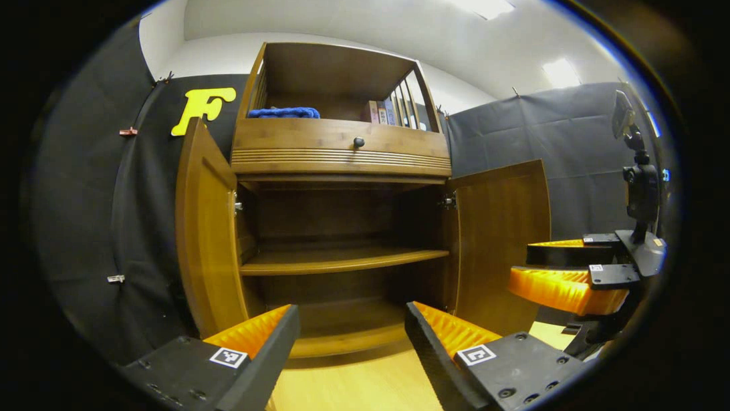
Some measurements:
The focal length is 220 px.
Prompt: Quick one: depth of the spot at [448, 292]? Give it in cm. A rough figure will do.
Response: That's 55 cm.

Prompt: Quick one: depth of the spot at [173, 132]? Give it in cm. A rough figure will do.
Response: That's 62 cm.

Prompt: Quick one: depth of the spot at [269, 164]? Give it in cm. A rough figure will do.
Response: That's 41 cm.

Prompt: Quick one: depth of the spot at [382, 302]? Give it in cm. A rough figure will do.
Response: That's 82 cm.

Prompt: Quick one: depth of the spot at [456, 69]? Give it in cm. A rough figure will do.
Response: That's 191 cm.

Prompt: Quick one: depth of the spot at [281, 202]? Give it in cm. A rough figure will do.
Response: That's 76 cm.

